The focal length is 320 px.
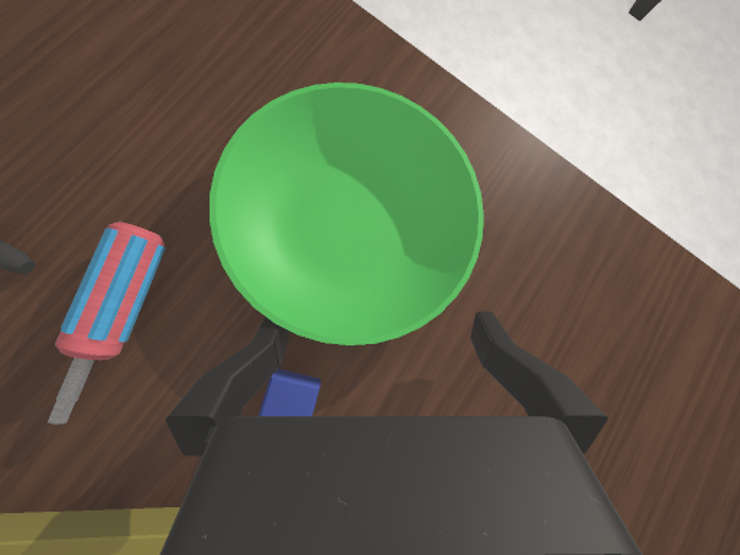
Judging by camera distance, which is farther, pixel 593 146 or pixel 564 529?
pixel 593 146

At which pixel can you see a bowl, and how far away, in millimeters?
(346, 213), 190 millimeters

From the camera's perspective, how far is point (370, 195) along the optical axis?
194 millimetres

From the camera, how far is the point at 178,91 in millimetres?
192

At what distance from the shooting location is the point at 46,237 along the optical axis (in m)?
0.170

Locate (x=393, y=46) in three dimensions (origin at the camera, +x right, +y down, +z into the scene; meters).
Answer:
(0.016, -0.158, 0.217)

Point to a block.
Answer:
(289,395)

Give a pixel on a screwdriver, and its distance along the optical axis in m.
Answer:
[106,305], 0.146 m

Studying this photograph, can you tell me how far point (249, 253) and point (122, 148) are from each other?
10.3cm

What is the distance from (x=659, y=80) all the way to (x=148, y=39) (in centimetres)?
175.1

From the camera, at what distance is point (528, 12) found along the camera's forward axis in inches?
47.16

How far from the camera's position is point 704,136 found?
1.218 metres

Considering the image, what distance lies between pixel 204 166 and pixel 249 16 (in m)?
0.108

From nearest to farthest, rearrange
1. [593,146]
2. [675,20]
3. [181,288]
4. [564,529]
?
[564,529] < [181,288] < [593,146] < [675,20]

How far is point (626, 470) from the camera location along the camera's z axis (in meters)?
0.193

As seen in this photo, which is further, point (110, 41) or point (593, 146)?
point (593, 146)

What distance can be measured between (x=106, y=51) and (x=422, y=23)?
1.260m

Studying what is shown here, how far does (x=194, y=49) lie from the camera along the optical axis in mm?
198

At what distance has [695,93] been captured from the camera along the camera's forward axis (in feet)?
4.089

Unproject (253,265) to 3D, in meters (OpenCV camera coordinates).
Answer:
(-0.061, -0.006, 0.165)
